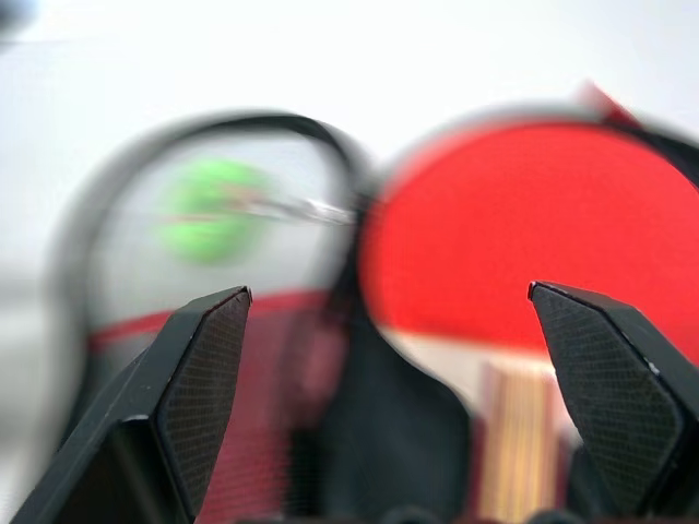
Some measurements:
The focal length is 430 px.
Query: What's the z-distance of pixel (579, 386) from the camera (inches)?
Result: 3.3 in
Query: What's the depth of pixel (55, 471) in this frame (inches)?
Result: 2.1 in
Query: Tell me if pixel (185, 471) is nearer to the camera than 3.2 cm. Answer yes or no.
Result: no
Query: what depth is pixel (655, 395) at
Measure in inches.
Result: 2.5 in
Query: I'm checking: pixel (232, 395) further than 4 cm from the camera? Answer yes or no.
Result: yes
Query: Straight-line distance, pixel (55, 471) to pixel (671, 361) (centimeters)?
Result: 8.9 cm
